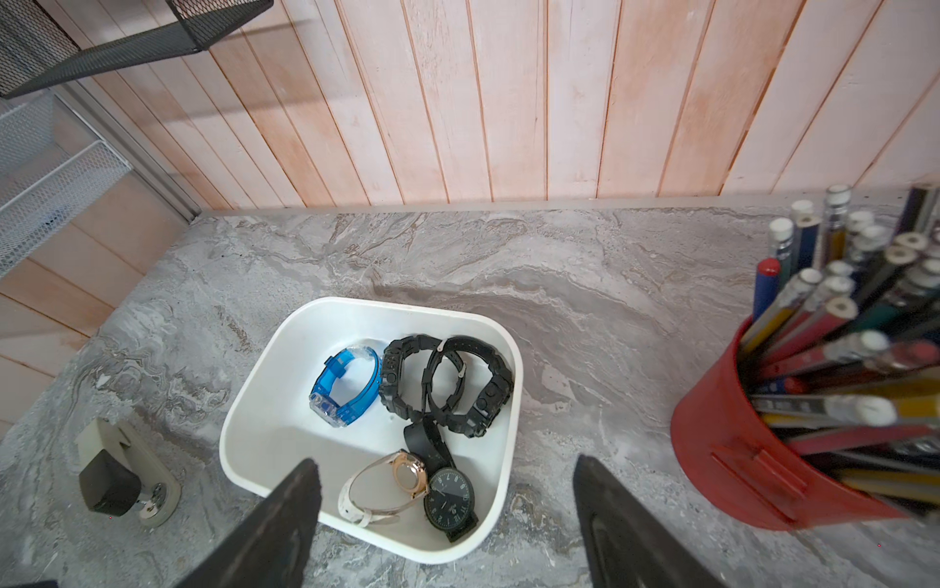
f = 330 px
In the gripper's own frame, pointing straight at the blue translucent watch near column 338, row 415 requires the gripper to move down.
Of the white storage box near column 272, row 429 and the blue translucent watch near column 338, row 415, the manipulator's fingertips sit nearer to the blue translucent watch.
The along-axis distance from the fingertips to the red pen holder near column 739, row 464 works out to 6.0 cm.
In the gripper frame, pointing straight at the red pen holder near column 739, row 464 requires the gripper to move down.
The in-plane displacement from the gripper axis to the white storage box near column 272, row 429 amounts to 16.9 cm to the left and 15.9 cm down.
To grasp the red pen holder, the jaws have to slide right.
